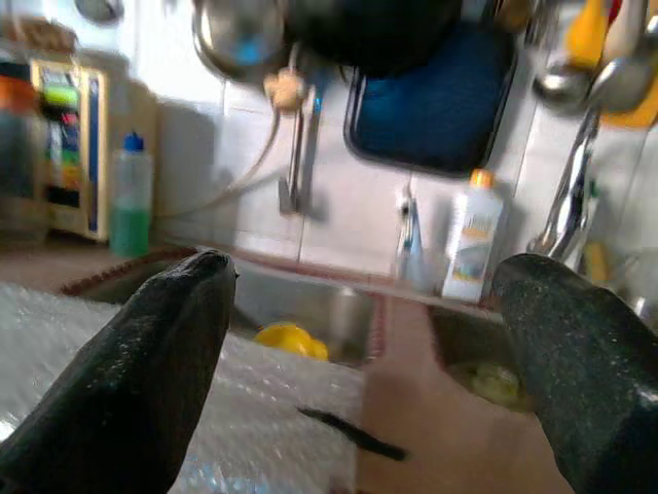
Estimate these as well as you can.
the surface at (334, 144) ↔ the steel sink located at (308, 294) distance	28.5 centimeters.
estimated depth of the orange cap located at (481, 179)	69.1 centimeters.
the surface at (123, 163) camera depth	65.3 centimeters.
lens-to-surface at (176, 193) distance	84.8 centimeters.
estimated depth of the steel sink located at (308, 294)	74.2 centimeters.
